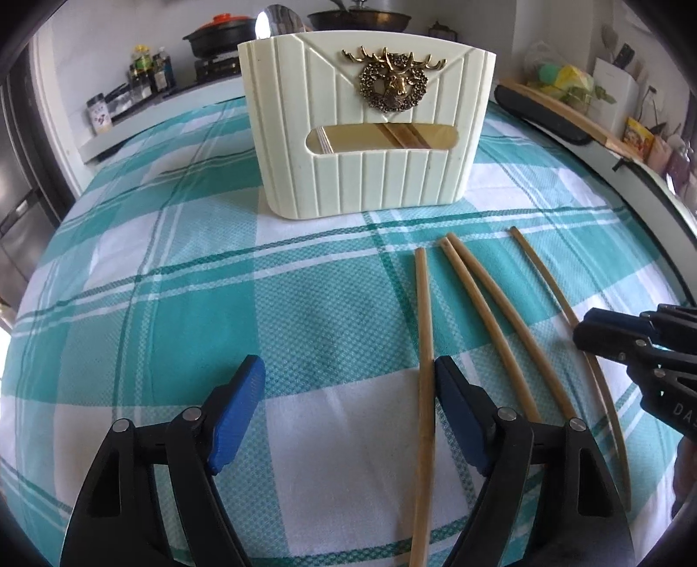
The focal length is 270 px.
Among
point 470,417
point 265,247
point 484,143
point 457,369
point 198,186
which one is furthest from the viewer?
point 484,143

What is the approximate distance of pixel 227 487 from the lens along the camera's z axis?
79 millimetres

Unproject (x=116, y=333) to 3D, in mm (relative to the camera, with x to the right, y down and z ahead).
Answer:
(-142, 27, 119)

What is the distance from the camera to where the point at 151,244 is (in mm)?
164

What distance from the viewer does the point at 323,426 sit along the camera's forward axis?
97 mm

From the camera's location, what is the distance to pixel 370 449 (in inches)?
3.58

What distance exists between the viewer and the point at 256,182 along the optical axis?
0.663ft

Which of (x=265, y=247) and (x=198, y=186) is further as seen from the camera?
(x=198, y=186)

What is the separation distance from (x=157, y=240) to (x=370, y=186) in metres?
0.161

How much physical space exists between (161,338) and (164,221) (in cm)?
11.3

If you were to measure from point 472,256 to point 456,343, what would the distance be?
0.186 feet

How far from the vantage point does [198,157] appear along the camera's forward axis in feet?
0.817

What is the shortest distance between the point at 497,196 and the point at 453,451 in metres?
0.193

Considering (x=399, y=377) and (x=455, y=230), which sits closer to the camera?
(x=399, y=377)

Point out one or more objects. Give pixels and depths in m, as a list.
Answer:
- teal plaid cloth (174, 261): 0.152 m
- cream ribbed holder (366, 165): 0.145 m

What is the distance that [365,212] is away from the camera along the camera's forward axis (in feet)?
0.571

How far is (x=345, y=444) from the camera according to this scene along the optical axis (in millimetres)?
92

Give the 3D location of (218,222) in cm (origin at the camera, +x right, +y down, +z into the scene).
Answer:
(-9.1, -4.7, 17.3)
